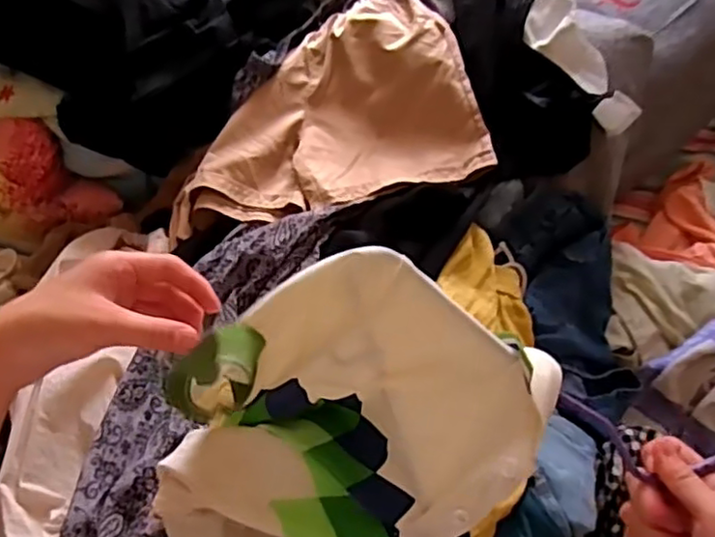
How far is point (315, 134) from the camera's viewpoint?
2.894ft

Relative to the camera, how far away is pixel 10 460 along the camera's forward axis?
0.64 m

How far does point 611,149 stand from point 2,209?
0.82m

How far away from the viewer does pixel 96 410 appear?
2.172 feet

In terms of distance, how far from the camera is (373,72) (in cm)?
88.7

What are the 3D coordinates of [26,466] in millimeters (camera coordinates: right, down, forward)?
(-343, 205, 643)

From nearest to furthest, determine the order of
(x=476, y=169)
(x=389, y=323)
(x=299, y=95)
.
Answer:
(x=389, y=323), (x=476, y=169), (x=299, y=95)

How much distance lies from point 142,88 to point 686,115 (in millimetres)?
837

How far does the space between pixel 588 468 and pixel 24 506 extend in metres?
0.57

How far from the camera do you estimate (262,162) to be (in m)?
0.86

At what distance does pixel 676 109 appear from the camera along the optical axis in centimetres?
107.9

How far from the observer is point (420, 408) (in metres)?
0.42

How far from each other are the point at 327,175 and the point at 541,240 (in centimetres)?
27.7

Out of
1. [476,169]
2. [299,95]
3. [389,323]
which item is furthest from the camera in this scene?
[299,95]

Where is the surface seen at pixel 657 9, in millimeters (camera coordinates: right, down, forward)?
(457, -399, 1074)

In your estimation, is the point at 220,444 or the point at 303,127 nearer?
the point at 220,444

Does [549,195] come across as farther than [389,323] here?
Yes

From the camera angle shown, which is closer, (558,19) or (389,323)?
(389,323)

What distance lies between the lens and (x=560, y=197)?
845 mm

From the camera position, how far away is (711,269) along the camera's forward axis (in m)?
0.93

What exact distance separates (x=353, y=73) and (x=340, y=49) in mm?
39

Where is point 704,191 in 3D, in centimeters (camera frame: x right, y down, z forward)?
(56.1, -12.4, 113.6)

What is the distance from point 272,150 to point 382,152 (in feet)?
0.47
